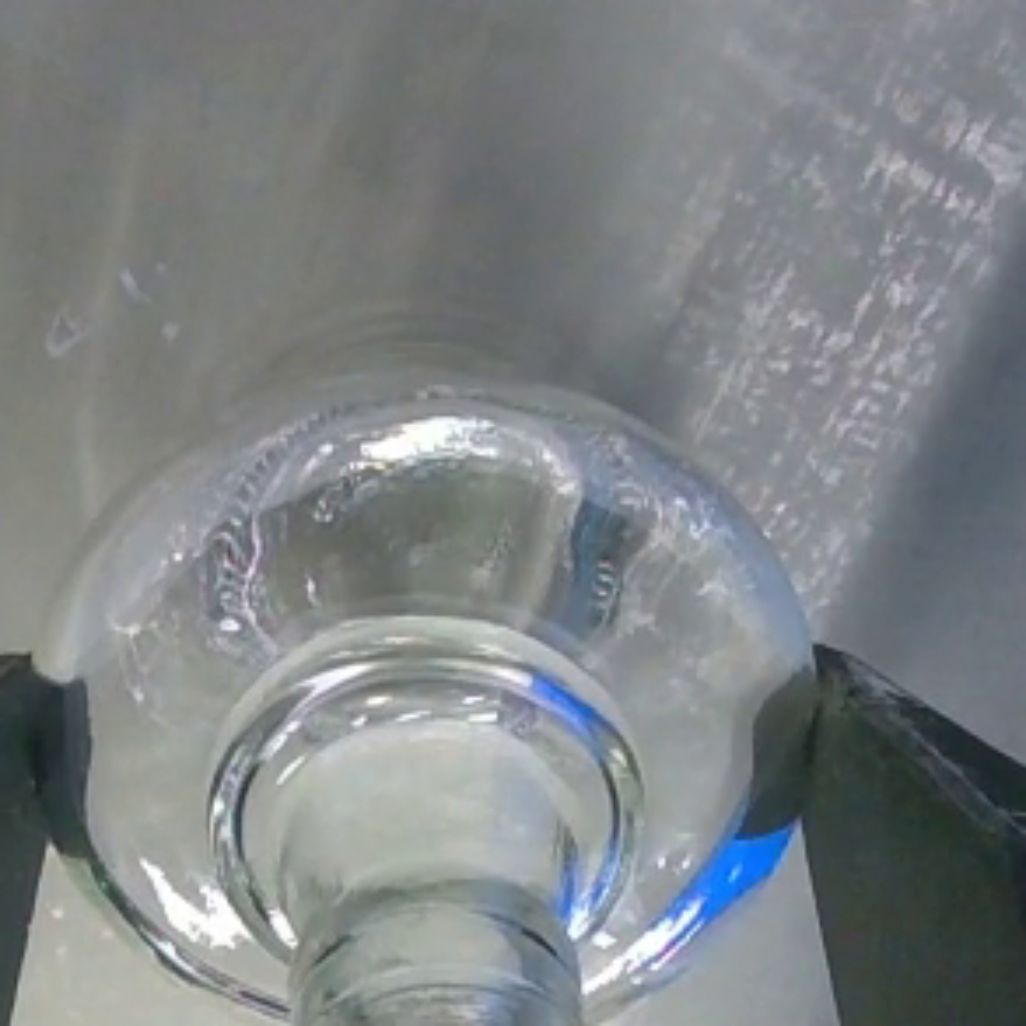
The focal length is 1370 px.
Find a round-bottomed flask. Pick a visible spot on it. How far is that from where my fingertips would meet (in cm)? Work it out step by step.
Where the fingertips would meet: at (422, 690), depth ≈ 14.9 cm
Round-bottomed flask: at (432, 653), depth ≈ 11.8 cm
Ahead = object depth − fingertip depth = 11.8 − 14.9 = -3.1 cm
Right of the fingertips ≈ 0.1 cm
Down from the fingertips ≈ -0.7 cm
Straight-line distance = √(ahead² + right² + down²) = √((-3.1)² + 0.1² + (-0.7)²) = 3.2 cm
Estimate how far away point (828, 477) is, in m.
0.174
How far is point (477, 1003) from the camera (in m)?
0.099
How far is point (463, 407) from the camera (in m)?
0.121
